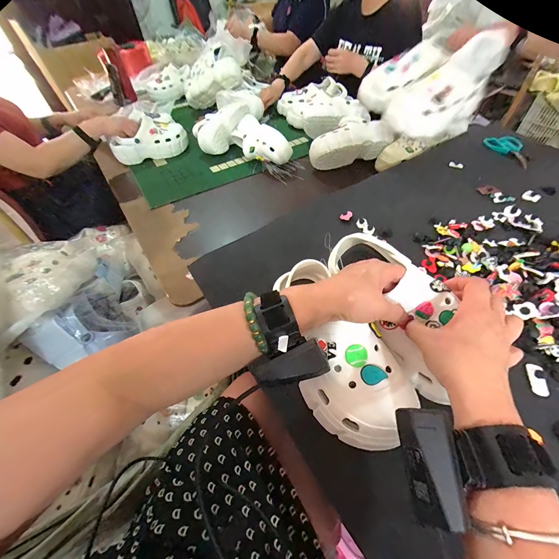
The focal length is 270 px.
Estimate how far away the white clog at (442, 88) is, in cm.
59.8
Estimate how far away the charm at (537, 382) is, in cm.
34.9
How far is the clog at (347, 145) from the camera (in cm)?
86.4
